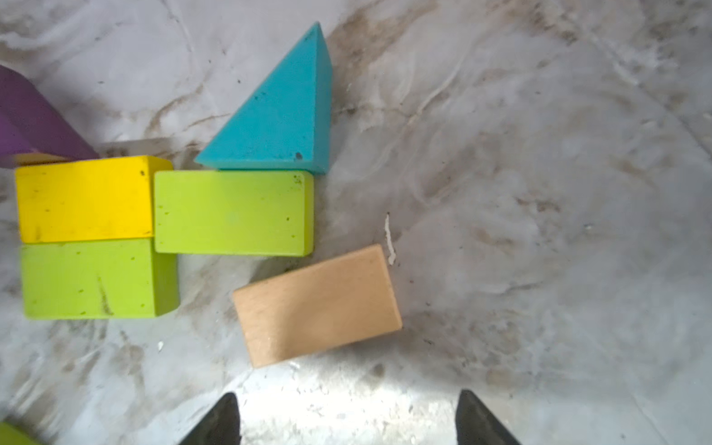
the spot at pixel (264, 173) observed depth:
11.2cm
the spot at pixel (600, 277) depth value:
11.6cm
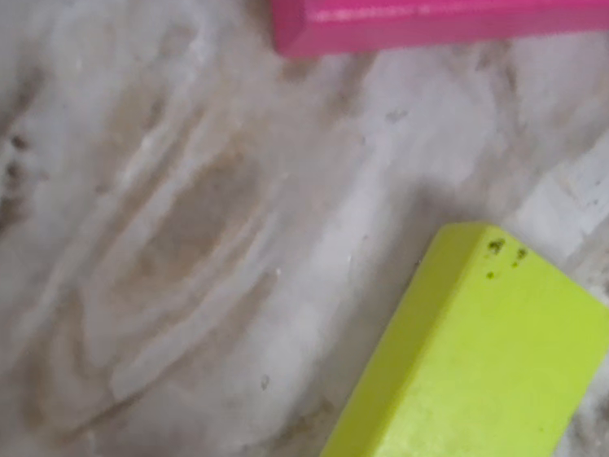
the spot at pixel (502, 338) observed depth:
8.5cm
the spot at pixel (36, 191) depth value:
7.8cm
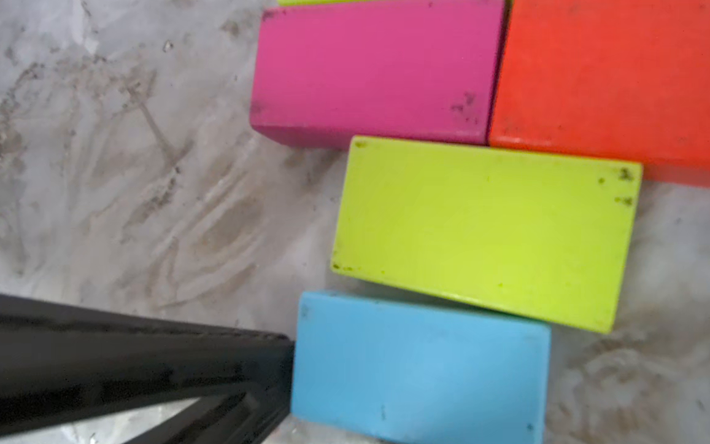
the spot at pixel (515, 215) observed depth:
7.8cm
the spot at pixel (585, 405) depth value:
7.9cm
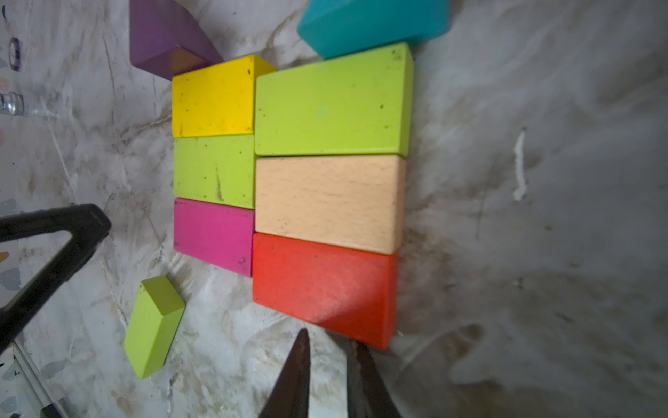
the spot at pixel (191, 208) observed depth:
12.1cm
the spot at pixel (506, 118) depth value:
6.9cm
